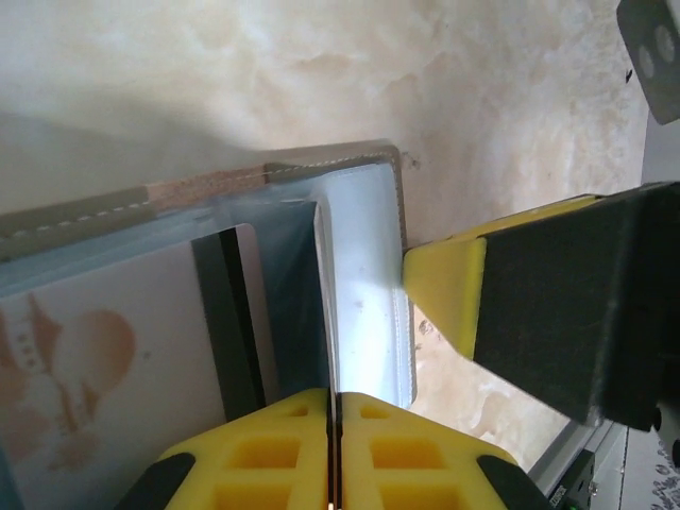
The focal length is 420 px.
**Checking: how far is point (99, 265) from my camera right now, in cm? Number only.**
8.8

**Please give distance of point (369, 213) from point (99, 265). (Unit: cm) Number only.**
7.8

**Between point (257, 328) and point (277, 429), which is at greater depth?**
point (257, 328)

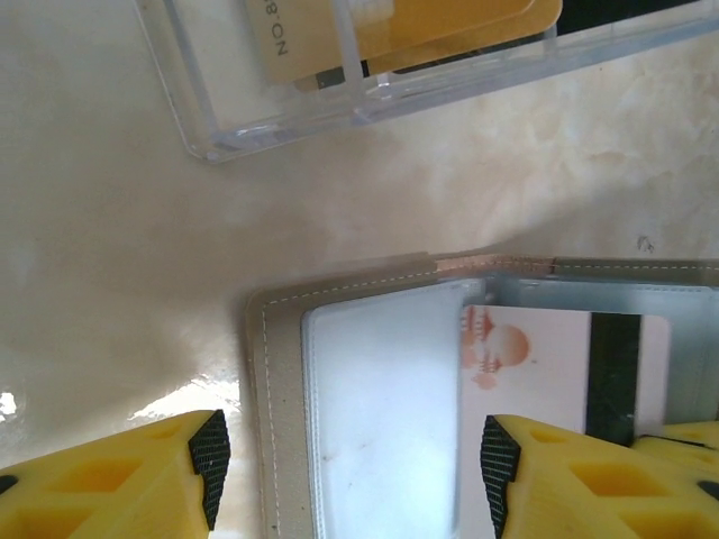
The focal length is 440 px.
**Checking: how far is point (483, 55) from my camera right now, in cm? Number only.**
7.5

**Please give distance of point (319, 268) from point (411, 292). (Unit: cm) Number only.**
3.1

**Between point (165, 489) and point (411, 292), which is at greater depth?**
point (411, 292)

